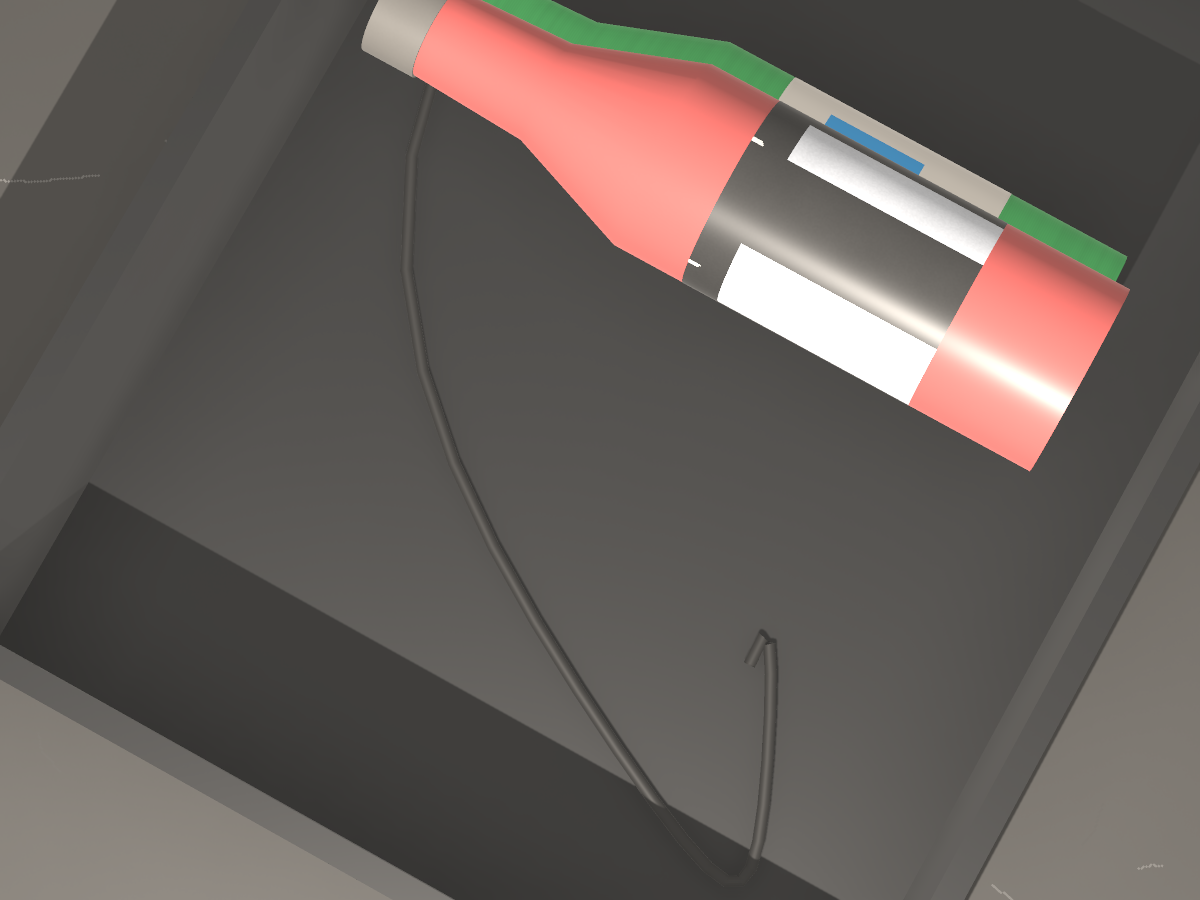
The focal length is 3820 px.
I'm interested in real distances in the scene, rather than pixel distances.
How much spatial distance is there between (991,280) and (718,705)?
7.01 inches

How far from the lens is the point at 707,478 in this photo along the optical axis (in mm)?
1190

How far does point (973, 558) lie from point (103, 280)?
290mm

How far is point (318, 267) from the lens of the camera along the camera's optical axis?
120.0 cm

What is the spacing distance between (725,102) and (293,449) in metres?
0.192

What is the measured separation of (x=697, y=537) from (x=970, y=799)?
129 millimetres

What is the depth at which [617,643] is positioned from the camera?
46.59 inches

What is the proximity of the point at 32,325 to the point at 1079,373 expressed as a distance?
1.110 ft

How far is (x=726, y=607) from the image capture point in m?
1.185

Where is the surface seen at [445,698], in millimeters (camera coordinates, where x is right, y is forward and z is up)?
(-48, 1181, -77)

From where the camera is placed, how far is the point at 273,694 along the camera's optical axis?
118.2 cm

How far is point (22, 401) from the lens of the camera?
42.36 inches

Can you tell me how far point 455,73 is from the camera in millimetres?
1110

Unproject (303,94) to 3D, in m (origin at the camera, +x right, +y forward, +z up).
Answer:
(-0.093, 1.193, 0.111)

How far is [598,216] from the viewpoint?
1.107m

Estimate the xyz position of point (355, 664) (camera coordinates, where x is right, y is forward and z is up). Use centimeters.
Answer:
(-7.6, 118.3, -6.6)

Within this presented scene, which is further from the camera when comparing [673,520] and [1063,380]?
[673,520]

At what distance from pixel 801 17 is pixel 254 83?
0.632 feet

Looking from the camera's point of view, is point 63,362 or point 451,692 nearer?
point 63,362

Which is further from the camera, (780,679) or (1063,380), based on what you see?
(780,679)

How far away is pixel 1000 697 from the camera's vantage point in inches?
46.49
